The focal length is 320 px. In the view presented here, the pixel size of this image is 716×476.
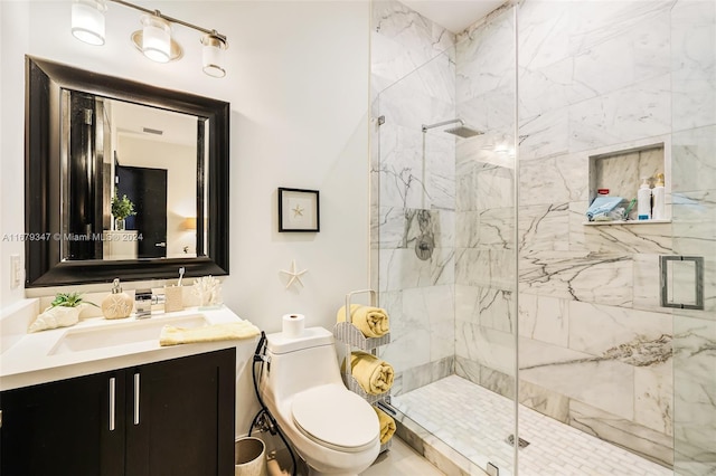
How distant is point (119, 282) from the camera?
1400 millimetres

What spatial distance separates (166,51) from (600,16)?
2.50 metres

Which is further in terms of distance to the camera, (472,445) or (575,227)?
(575,227)

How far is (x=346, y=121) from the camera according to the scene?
2146 mm

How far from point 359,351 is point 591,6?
2641mm

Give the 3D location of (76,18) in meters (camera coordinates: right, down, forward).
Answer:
(-1.08, -0.84, 1.22)

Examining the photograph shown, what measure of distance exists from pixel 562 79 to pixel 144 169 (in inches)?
103

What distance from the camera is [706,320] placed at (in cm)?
127

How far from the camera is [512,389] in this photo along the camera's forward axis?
5.75ft

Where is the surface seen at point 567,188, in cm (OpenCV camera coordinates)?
(140, -33, 212)

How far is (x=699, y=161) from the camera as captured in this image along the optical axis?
4.32 feet

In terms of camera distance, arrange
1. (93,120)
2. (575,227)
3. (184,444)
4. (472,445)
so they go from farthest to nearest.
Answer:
(575,227)
(472,445)
(93,120)
(184,444)

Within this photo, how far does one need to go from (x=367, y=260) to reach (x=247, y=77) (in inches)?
52.9

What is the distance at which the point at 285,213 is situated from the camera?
1864 mm

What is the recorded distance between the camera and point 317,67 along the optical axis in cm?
202

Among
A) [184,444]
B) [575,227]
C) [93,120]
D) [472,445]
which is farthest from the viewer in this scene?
[575,227]

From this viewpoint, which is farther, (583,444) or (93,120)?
(583,444)

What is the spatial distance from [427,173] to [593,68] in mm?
1197

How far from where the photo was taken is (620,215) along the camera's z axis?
191cm

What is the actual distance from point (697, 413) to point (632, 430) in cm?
66

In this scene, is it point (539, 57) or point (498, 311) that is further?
point (539, 57)

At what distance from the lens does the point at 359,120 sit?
2213 mm

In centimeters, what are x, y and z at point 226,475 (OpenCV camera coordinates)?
(-50, 90, 121)
